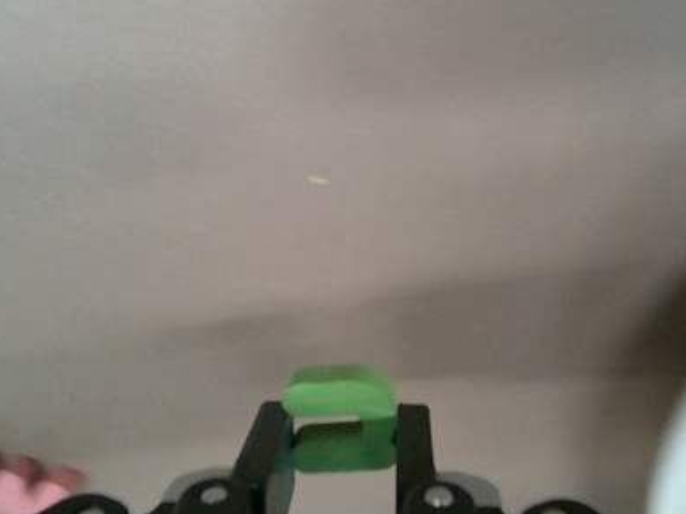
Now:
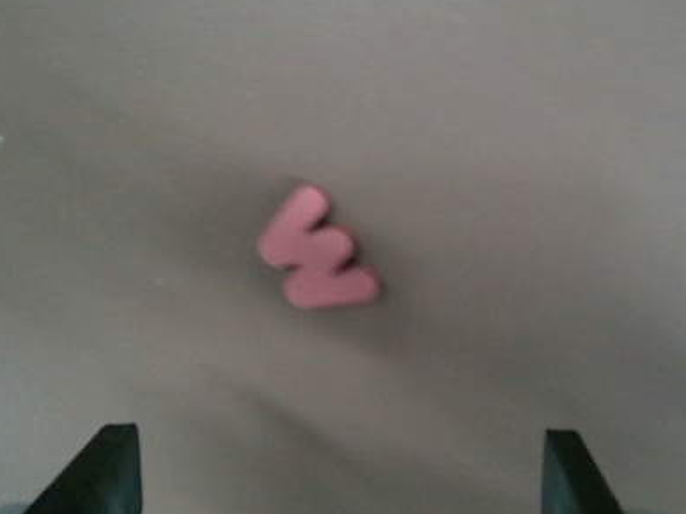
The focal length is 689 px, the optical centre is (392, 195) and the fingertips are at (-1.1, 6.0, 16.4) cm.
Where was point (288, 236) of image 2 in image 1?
out of view
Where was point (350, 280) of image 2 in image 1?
[44, 492]
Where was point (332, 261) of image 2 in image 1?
[18, 492]
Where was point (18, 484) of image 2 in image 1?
out of view
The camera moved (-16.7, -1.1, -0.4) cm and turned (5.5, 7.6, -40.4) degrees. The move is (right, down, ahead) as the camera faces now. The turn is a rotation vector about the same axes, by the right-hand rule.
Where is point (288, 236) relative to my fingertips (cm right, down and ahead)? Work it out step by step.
In image 1: out of view, so can't triangulate
Depth ≈ 19.3 cm
Right of the camera = (x - centre x) * depth / focal length = (288 - 392) * 19.3 / 689 = -2.9 cm
Down from the camera = (y - centre y) * depth / focal length = (236 - 195) * 19.3 / 689 = 1.1 cm
From the fingertips = (right, down, depth) - fingertips = (-2.9, 1.1, 19.3) - (-1.1, 6.0, 16.4) = (-1.8, -4.9, 2.9) cm
Is that point where the fingertips would close? no
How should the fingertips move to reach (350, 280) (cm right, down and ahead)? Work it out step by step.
In image 1: (44, 492)
Lens distortion: small
Without the rotation = (44, 492) rotated by (-5.5, -7.6, 40.4) degrees = (-238, 227)
Shift in x = -238 - 350 = -588 px
Pixels from centre = -238 - 392 = -630 px
Depth = (focal length * move right - pixels from centre * move ahead) / shift = (689 * (-16.7) - (-630) * (-0.4)) / (-588) = (-11506.3 - 252) / (-588) = -11758.3 / (-588) = 20.0 cm
Right of the camera = (x - centre x) * depth / focal length = (350 - 392) * 20.0 / 689 = -1.2 cm
Down from the camera = (y - centre y) * depth / focal length = (280 - 195) * 20.0 / 689 = 2.5 cm
From the fingertips = (right, down, depth) - fingertips = (-1.2, 2.5, 20.0) - (-1.1, 6.0, 16.4) = (-0.1, -3.5, 3.6) cm
Is that point where the fingertips would close? no
